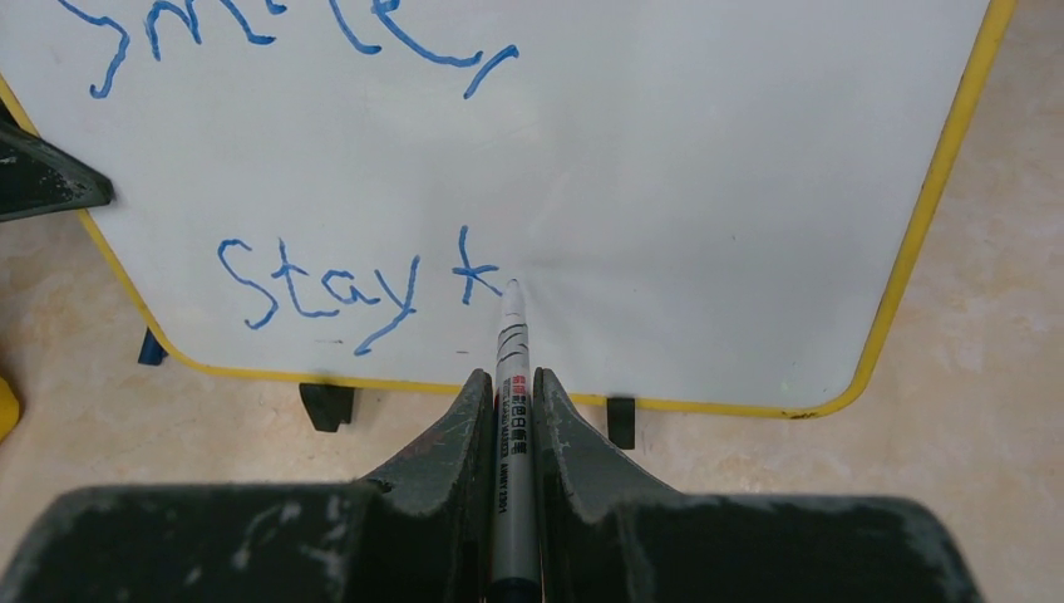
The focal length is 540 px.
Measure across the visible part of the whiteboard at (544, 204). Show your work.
Real size ≈ 32.7 cm
Opposite edges: (113, 204), (914, 204)
Size in pixels = 914 - 113 = 801 px
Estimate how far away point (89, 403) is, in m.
0.331
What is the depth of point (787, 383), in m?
0.234
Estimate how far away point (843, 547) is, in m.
0.031
